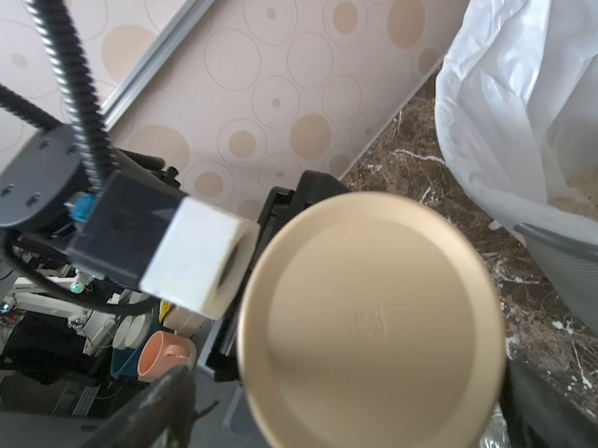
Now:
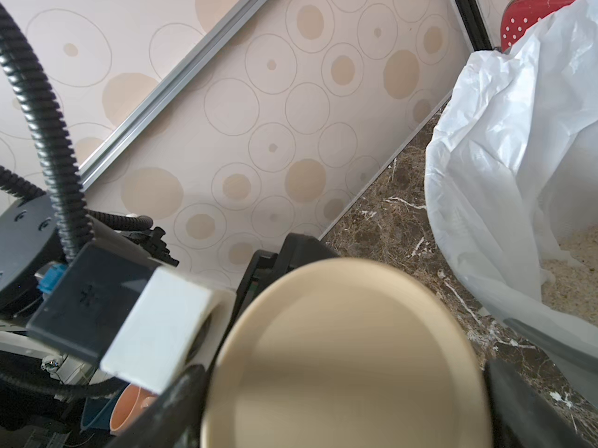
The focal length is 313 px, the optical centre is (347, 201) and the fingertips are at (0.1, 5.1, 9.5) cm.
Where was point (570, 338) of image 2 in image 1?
[577, 234]
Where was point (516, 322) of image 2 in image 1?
[526, 226]
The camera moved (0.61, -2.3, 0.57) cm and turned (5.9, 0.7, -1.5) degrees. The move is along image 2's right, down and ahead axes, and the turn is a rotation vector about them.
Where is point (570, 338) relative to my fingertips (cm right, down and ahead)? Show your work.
In image 1: (577, 234)
Lens distortion: small, but non-square pixels can throw off triangulation
Estimated depth: about 12.8 cm
Right of the camera: about 9.2 cm
Down from the camera: about 5.2 cm
From the fingertips = (right, down, depth) - fingertips = (9.2, 5.2, 12.8) - (0.1, 5.1, 9.5) = (9.1, 0.1, 3.3) cm
Is that point where the fingertips would close? no
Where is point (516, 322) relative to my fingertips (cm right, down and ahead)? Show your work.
In image 1: (526, 226)
Lens distortion: small, but non-square pixels can throw off triangulation
Estimated depth: about 14.6 cm
Right of the camera: about 7.9 cm
Down from the camera: about 5.3 cm
From the fingertips = (right, down, depth) - fingertips = (7.9, 5.3, 14.6) - (0.1, 5.1, 9.5) = (7.8, 0.2, 5.1) cm
Is that point where the fingertips would close? no
